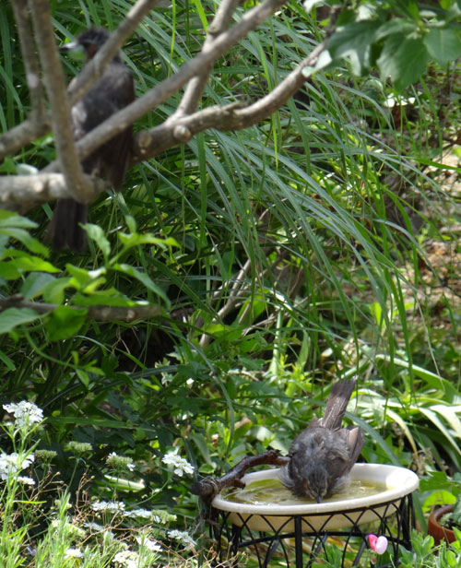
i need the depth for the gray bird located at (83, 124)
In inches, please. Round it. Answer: 49 in
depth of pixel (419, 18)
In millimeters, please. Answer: 1001 mm
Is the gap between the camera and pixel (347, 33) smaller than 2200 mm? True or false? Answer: true
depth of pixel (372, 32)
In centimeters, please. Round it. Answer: 101 cm
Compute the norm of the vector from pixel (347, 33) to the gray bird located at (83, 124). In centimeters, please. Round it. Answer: 36 cm
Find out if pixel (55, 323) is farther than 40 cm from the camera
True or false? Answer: true
